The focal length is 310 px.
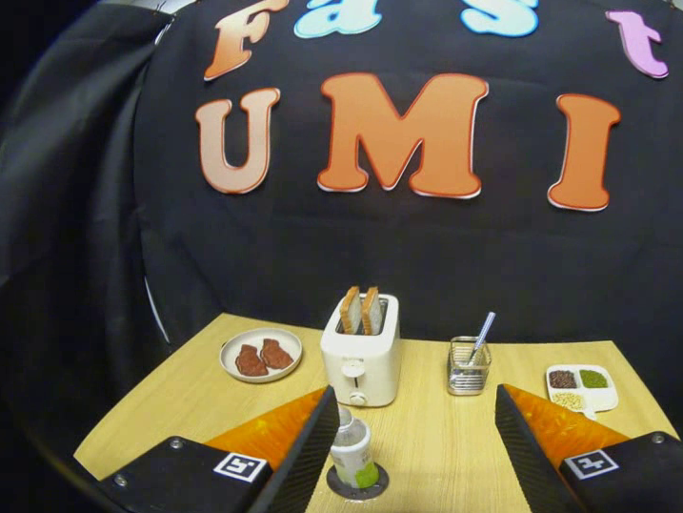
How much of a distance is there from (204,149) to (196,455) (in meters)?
0.899

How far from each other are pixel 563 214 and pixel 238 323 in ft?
2.754

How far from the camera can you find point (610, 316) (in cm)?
53.3

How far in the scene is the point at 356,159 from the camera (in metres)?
0.627

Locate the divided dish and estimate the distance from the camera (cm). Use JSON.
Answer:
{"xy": [581, 387], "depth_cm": 41.0}

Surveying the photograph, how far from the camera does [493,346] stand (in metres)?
0.628

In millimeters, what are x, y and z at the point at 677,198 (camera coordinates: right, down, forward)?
(747, -169, 384)

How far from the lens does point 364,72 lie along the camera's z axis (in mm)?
563

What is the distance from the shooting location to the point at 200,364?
61.9 cm

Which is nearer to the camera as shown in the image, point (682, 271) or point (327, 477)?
point (327, 477)

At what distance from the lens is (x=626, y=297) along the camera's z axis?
504mm

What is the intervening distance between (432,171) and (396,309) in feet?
1.040

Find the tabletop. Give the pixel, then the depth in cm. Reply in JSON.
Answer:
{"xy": [448, 471], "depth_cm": 33.2}

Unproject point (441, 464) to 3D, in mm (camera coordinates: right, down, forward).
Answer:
(124, 356, 347)

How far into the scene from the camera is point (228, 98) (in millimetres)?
707

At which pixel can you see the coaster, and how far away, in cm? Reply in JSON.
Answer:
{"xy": [378, 488], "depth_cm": 30.7}

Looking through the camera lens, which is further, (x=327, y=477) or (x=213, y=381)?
(x=213, y=381)

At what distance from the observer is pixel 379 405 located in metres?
0.484

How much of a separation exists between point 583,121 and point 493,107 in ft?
0.650
